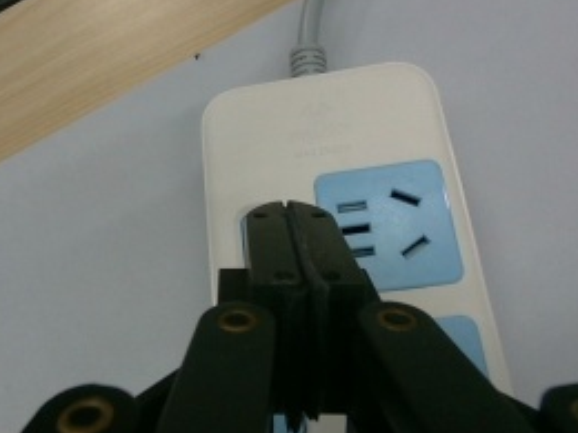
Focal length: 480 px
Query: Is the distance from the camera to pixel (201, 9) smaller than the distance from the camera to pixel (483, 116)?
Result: no
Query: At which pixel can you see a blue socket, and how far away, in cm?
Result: (387, 227), 13.1 centimeters
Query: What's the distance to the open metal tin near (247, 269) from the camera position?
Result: I don't see the open metal tin anywhere in the frame.
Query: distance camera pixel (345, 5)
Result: 18.9 centimeters
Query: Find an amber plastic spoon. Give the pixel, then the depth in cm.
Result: The camera can't see the amber plastic spoon from here.
